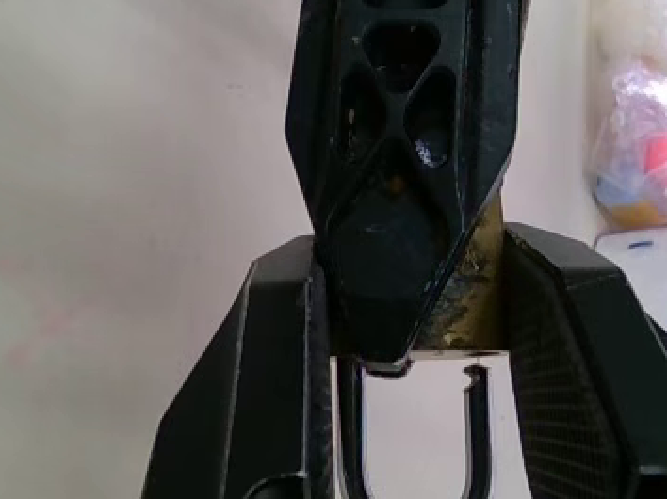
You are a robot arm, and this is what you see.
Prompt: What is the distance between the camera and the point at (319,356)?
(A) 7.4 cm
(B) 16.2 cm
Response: (A)

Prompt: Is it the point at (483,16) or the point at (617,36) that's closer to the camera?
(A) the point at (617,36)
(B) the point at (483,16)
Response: (B)

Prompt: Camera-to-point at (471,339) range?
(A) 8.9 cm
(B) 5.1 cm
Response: (A)

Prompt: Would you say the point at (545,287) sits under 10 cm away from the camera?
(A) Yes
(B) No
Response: (A)

